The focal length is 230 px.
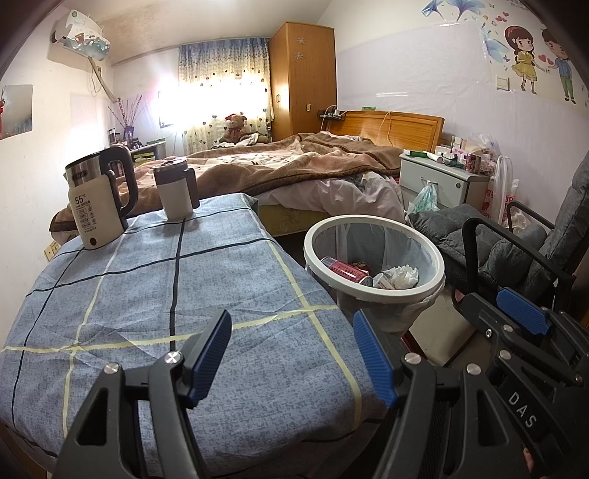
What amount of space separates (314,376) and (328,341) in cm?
4.4

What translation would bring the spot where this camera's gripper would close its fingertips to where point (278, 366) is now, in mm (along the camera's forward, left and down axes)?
(57, 11, 68)

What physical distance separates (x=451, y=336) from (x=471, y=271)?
54.5cm

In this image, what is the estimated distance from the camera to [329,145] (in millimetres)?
1597

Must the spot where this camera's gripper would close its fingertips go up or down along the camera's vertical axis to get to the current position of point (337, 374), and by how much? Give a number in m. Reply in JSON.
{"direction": "down", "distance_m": 0.073}

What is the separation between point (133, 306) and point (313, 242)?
0.995 feet

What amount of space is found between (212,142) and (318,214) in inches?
91.75

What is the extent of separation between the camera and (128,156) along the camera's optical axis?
1.269 feet

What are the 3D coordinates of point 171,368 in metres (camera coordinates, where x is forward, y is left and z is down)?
(0.065, 0.043, 0.041)

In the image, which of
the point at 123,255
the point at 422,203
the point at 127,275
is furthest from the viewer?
the point at 422,203

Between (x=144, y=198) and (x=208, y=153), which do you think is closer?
(x=144, y=198)

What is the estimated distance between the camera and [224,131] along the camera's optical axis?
2.569 m

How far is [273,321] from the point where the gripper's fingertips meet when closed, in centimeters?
11.2

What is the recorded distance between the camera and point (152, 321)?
227 mm

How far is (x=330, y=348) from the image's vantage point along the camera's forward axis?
20.4 centimetres

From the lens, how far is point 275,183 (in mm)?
870

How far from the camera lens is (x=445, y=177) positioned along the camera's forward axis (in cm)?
75.1

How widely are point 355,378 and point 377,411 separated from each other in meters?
0.052

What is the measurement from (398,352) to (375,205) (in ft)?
3.307

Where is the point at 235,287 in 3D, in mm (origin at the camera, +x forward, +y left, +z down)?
(282, 72, 44)

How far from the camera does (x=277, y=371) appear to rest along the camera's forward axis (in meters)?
0.183

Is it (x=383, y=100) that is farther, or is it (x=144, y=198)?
(x=383, y=100)

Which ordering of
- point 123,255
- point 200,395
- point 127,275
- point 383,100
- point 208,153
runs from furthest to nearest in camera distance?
point 208,153
point 383,100
point 123,255
point 127,275
point 200,395

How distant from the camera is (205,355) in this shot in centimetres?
7.8

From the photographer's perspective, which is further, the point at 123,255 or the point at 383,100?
the point at 383,100

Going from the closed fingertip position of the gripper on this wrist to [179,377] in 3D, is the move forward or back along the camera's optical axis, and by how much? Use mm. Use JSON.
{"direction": "back", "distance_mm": 64}

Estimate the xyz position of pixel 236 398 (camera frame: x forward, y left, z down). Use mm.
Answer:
(159, 46, 122)
